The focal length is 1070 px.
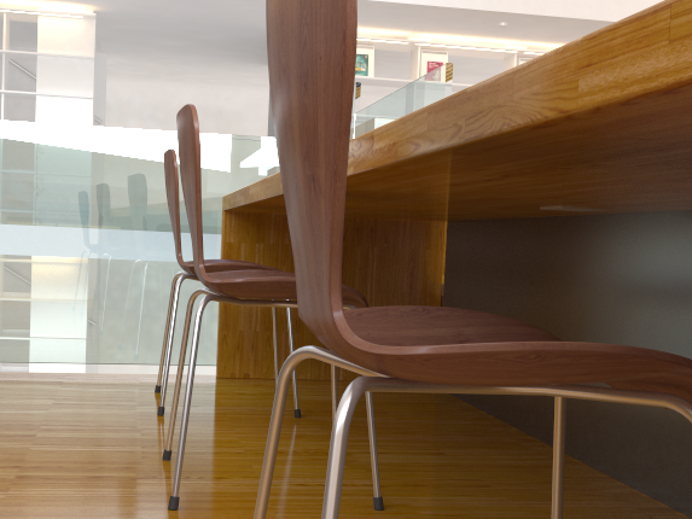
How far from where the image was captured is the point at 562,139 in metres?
0.87

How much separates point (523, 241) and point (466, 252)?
489 millimetres

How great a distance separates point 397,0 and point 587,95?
7.92 metres

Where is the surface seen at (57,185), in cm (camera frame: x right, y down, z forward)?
(-93, -24, 345)

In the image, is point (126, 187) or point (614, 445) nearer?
point (614, 445)

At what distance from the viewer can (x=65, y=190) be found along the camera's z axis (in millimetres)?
3459

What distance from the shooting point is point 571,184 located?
4.63ft

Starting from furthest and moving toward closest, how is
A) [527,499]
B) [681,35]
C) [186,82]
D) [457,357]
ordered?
[186,82] > [527,499] > [457,357] > [681,35]

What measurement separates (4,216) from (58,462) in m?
1.49

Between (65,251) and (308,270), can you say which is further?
(65,251)

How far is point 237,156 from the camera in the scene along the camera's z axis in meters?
3.61

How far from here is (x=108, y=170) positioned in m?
3.49

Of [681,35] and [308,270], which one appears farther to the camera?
[308,270]

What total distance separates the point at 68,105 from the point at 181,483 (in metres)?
7.58

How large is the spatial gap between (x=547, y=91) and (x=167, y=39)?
32.6 ft

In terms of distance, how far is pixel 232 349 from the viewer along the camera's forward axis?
3.56 meters

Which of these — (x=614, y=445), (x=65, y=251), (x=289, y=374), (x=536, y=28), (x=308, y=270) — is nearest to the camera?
(x=308, y=270)

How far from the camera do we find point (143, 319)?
3.53m

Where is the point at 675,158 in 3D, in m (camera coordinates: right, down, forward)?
(0.30, -0.09, 0.99)

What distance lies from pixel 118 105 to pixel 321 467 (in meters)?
11.6

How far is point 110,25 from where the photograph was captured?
979 cm

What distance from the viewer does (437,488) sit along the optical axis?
2066 mm

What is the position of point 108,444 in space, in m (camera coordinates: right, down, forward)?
(-0.52, 0.41, 2.33)
